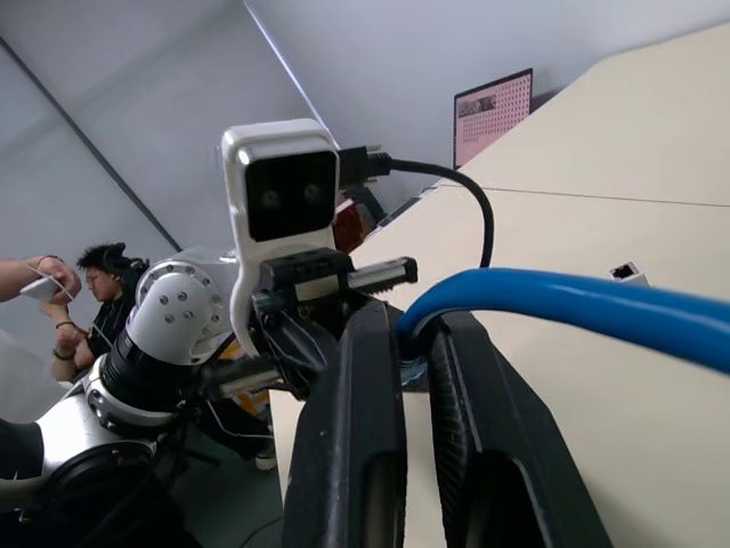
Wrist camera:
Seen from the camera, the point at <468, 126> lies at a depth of 109.4 centimetres.
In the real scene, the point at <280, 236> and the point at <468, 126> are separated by 101.1 centimetres, point to point.
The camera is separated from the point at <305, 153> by 17.4 centimetres.
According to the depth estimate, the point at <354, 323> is 8.2 centimetres from the camera.
